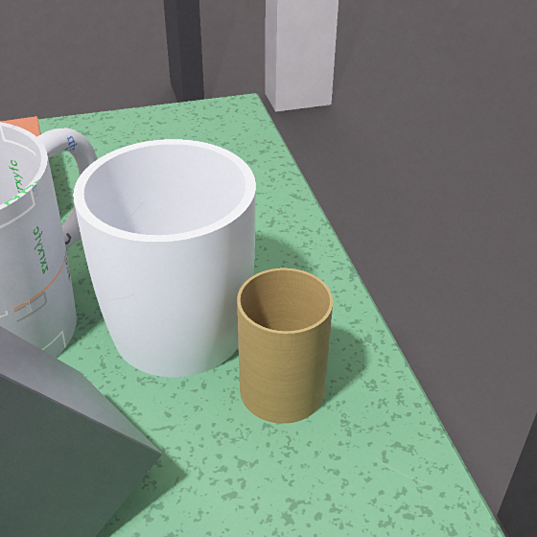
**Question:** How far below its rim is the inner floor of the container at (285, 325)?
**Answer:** Approximately 4.7 cm.

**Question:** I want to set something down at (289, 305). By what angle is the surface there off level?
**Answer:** Approximately 90 degrees.

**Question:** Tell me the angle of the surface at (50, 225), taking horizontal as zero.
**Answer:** Approximately 89 degrees.

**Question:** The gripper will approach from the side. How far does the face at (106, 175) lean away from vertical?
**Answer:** Approximately 0 degrees.

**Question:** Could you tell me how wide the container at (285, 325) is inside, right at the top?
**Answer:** Approximately 3.3 cm.

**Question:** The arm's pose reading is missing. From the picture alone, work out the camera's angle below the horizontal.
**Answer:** Approximately 40 degrees.

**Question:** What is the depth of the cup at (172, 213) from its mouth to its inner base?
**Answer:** Approximately 6.8 cm.

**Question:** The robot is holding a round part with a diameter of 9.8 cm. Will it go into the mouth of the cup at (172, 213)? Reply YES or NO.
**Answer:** NO.

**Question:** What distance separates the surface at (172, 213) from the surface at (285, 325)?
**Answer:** Approximately 7.3 cm.

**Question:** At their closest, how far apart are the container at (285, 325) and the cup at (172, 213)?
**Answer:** Approximately 0.6 cm.

